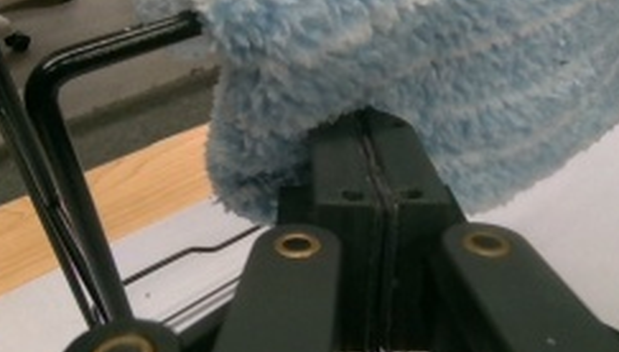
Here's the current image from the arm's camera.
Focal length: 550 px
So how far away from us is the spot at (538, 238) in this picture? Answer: around 40.0 cm
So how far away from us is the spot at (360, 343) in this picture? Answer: around 8.6 cm
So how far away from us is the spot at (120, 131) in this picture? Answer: around 140.0 cm
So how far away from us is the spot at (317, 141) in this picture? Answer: around 9.5 cm
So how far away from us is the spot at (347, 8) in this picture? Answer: around 8.9 cm
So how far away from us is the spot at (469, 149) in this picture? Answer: around 12.0 cm
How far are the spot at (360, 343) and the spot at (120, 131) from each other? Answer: around 140.9 cm
